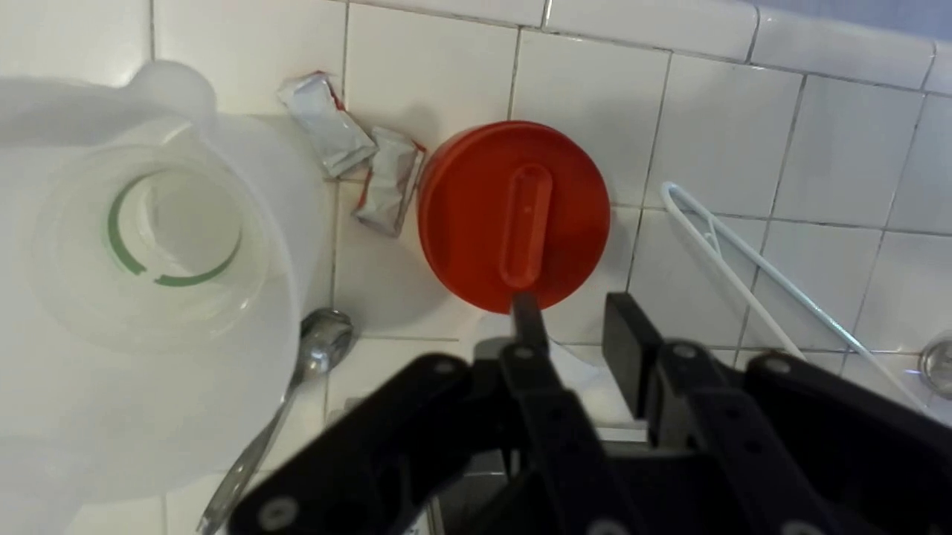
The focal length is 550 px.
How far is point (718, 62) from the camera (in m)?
0.391
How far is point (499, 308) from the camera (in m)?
0.338
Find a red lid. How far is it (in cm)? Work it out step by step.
Position in the image: (514, 195)
Opposite edges: (418, 228), (609, 203)
Span in the image = √((609 − 418)² + (228 − 203)²) = 193 px
Real span ≈ 11.6 cm
Depth = focal length × real span ÷ span in the image = 550 × 11.6 ÷ 193 = 33.1 cm
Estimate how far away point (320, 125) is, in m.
0.346
